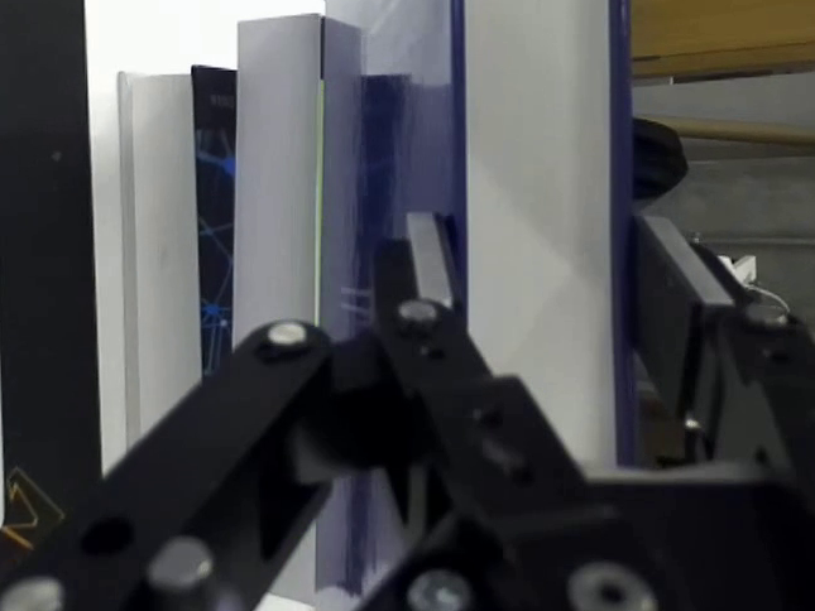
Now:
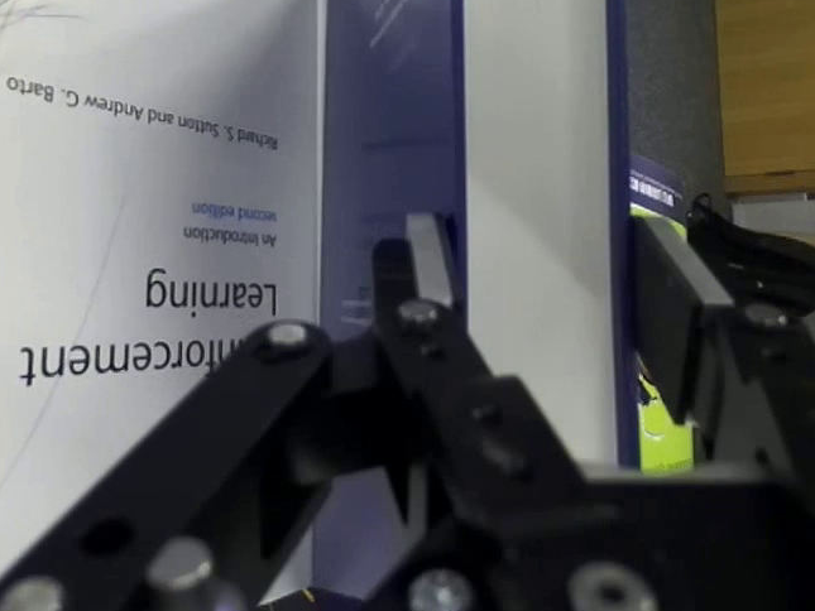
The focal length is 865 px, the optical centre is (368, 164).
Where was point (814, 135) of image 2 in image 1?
[678, 21]
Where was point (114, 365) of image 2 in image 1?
out of view
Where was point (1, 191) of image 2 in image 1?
out of view
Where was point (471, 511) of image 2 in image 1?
on the gripper
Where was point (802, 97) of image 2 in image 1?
out of view
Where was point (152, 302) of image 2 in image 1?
out of view
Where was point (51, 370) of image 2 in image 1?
out of view
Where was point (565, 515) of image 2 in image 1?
on the gripper
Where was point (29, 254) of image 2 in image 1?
out of view
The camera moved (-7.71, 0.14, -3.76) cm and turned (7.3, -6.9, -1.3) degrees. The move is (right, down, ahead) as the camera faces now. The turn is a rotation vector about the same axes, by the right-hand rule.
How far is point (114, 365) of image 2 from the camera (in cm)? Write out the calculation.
Match in image 1: out of view, so can't triangulate
Depth ≈ 25.8 cm
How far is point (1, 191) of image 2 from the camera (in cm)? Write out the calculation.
Match in image 1: out of view, so can't triangulate
Depth ≈ 23.5 cm
